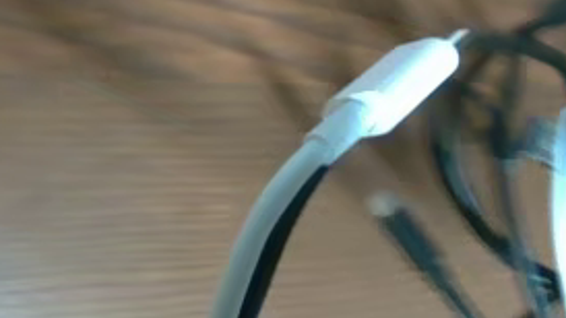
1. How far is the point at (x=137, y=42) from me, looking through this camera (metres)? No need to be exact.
Looks like 0.27 m.
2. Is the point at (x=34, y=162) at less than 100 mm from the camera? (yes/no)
No.
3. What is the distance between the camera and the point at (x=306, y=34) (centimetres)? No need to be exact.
Estimated at 31 cm.
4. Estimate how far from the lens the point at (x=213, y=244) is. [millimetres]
Approximately 281 mm.
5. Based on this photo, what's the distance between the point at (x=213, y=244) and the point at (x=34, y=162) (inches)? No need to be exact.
About 3 in.
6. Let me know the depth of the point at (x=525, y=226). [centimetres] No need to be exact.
Maybe 37 cm.
